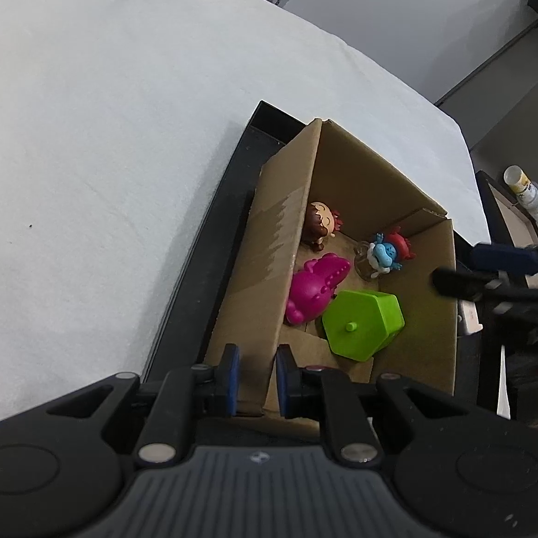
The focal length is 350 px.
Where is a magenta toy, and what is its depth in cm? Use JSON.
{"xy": [314, 284], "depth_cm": 25.5}
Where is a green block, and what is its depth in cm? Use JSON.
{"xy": [363, 321], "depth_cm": 25.2}
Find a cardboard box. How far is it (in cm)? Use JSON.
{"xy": [325, 165], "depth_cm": 26.4}
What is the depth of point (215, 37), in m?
0.391
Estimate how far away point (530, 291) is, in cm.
12.7
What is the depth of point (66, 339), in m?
0.198
